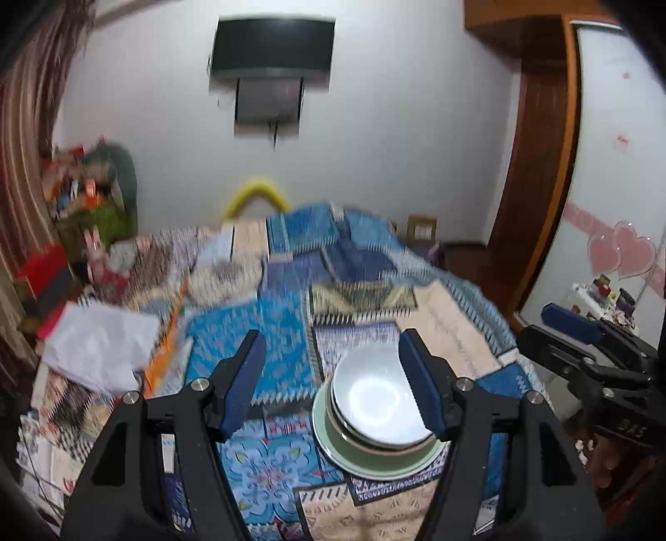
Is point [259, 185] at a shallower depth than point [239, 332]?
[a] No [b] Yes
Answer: a
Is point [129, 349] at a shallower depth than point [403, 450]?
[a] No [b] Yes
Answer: a
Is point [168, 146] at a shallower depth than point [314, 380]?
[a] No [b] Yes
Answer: a
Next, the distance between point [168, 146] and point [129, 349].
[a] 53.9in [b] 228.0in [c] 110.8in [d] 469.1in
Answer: a
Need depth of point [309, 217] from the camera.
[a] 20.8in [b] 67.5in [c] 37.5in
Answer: c
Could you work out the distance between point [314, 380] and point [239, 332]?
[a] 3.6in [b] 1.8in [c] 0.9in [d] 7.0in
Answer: d
